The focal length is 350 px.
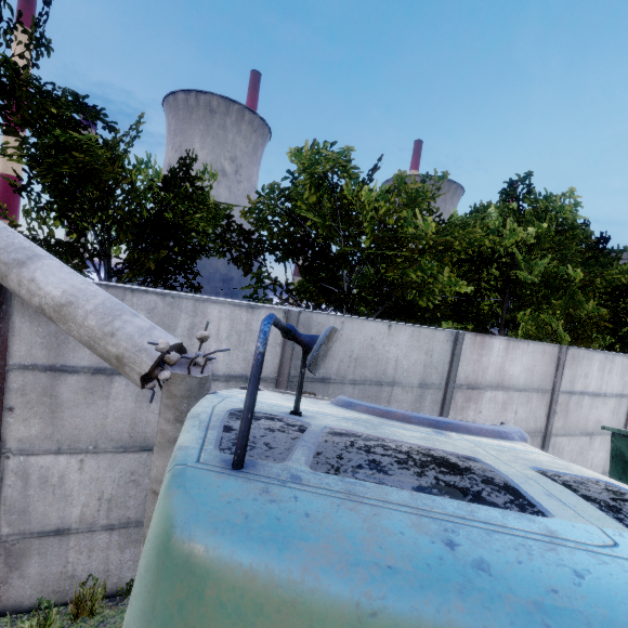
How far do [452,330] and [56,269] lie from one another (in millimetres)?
5125

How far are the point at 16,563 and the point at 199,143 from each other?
8332 cm

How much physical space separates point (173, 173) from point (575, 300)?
32.1 feet

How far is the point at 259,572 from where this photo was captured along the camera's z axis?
0.66 m

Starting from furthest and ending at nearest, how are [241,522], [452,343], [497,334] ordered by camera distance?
[497,334]
[452,343]
[241,522]

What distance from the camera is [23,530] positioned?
3.67 meters

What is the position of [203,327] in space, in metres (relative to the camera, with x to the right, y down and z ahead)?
(-1.29, 0.16, 4.05)

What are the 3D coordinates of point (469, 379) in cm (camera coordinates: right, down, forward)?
(272, 115, 597)

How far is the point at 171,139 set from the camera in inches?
3032

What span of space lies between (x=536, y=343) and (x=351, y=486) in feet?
23.0

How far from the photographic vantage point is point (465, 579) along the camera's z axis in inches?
25.6

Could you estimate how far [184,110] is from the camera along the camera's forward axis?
74.6 m

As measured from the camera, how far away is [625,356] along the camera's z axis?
757 centimetres

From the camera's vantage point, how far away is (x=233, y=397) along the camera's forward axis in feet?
7.14

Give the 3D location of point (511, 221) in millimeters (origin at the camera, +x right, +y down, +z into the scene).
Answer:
(5527, -2575, 9663)

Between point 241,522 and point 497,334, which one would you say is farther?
point 497,334

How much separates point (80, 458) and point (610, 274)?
1508 cm

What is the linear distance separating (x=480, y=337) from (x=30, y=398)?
6.29 meters

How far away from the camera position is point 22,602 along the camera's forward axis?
3.76 meters

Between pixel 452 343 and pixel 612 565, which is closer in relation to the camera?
pixel 612 565

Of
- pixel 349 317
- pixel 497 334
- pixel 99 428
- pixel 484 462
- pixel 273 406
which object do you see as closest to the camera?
pixel 484 462

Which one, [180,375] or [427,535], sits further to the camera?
[180,375]

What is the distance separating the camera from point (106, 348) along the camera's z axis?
9.27 ft
